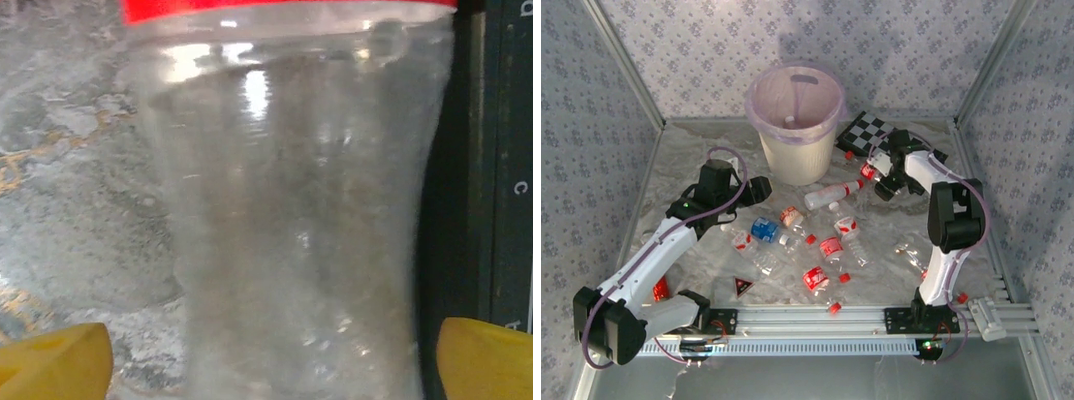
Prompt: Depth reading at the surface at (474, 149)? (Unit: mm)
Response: ~91 millimetres

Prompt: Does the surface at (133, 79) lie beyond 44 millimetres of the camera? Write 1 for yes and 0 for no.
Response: 1

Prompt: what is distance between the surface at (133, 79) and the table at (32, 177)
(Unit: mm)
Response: ~38 millimetres

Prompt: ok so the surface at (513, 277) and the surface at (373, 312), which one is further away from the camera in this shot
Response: The surface at (373, 312)

